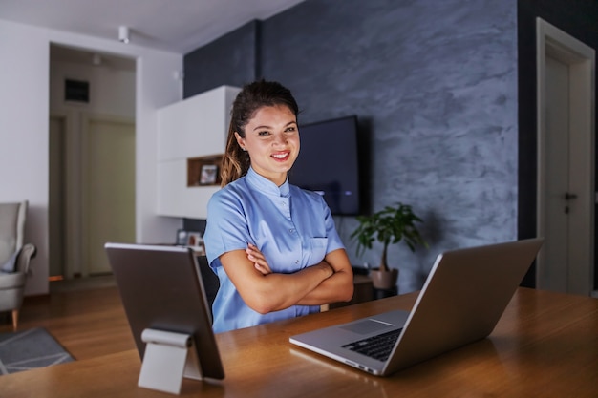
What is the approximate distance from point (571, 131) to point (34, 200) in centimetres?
497

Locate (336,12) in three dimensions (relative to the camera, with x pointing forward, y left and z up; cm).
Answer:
(380, -31, 151)

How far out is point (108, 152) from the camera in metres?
6.43

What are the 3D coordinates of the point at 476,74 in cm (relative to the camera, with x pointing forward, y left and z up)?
(282, -107, 75)

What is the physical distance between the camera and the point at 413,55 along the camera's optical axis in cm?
320

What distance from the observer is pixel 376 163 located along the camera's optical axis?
3436 millimetres

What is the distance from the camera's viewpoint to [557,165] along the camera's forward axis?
11.5 feet

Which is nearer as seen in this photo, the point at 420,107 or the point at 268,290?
the point at 268,290

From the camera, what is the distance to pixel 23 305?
15.1 ft

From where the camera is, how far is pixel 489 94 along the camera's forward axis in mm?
2758

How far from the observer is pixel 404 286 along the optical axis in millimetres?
3270

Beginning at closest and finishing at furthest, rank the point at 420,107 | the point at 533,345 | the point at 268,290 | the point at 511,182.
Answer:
the point at 533,345 → the point at 268,290 → the point at 511,182 → the point at 420,107

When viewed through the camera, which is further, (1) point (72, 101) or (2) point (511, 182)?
(1) point (72, 101)

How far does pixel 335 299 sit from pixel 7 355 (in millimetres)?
2800

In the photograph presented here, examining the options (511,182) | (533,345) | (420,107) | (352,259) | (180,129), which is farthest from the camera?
(180,129)

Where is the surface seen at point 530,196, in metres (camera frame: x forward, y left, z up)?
(2.75, -1.36, 0.02)

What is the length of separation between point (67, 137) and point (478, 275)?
6242 millimetres

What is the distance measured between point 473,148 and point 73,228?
5198 millimetres

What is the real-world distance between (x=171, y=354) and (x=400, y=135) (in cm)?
280

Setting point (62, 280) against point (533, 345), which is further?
point (62, 280)

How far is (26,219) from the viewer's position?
475 centimetres

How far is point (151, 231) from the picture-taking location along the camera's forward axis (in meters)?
5.54

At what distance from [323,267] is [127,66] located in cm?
572
